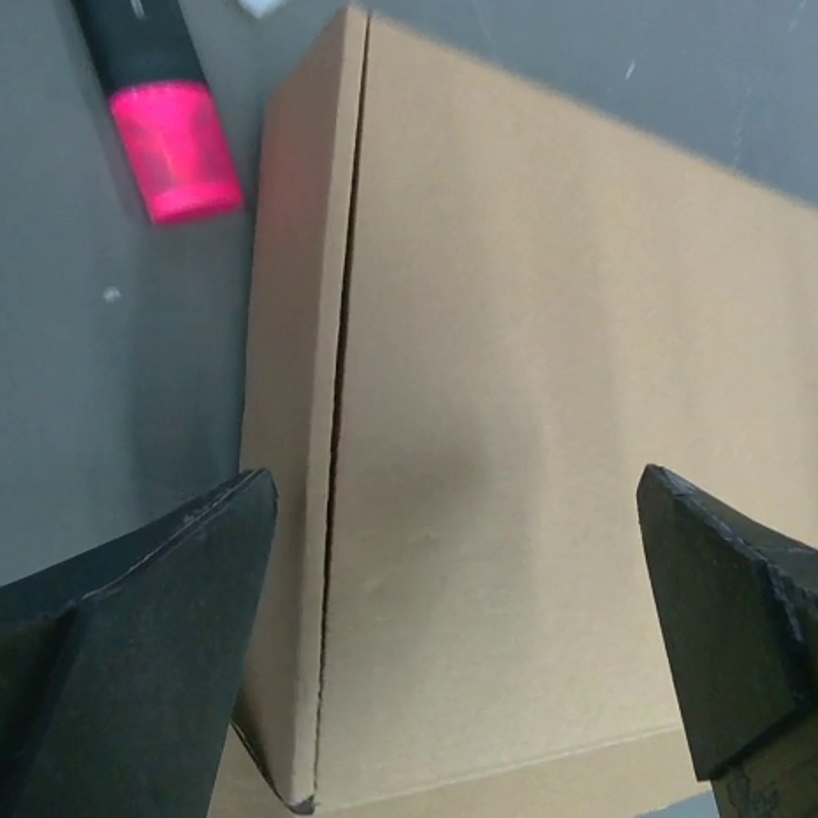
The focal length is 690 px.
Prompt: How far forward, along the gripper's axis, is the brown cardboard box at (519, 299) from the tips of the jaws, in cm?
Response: Roughly 5.5 centimeters.

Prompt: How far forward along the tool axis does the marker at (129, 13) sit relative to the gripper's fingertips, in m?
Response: Roughly 0.109 meters.

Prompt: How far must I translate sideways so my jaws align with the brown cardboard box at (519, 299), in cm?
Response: Looks like 1.7 centimeters to the right.

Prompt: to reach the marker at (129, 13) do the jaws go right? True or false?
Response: False.

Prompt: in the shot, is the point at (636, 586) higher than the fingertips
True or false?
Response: False.

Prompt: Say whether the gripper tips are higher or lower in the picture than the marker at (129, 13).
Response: In the picture, the gripper tips appear lower than the marker at (129, 13).

